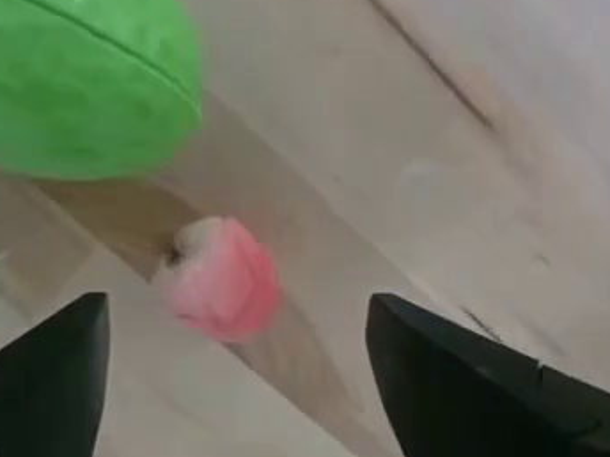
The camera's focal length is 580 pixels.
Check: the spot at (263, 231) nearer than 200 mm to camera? yes
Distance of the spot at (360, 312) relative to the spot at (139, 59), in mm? 90 mm
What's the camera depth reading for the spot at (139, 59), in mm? 89 mm
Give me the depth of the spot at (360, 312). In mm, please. 153 mm
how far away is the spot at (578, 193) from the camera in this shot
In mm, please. 154 mm
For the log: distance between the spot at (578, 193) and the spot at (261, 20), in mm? 88 mm
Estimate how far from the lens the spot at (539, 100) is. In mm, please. 146 mm
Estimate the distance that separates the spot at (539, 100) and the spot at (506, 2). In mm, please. 24 mm
